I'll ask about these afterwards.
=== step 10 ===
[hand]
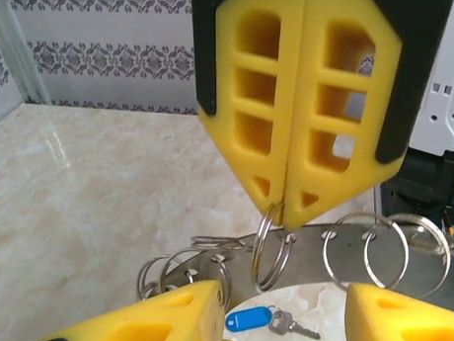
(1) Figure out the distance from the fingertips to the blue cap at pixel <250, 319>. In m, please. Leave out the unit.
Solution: 0.336
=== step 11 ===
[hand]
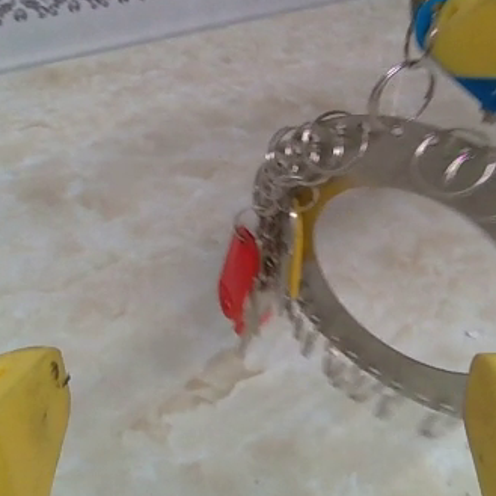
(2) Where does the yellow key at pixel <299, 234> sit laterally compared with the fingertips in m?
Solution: right: 0.011
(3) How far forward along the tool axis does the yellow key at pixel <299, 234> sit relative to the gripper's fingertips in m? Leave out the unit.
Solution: 0.110
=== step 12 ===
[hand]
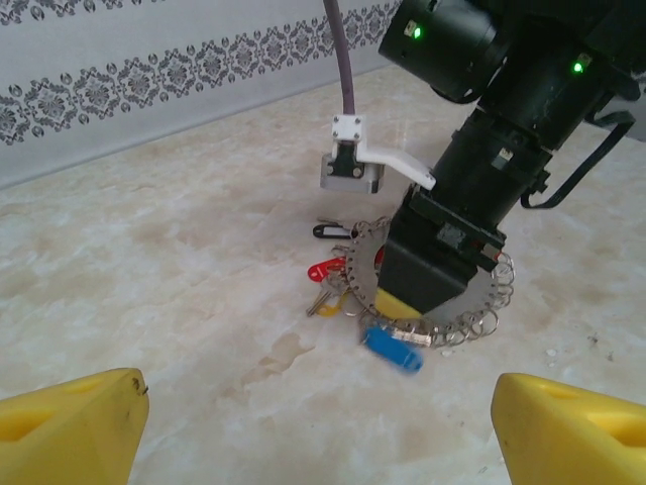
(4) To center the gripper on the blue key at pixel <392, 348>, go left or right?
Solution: right
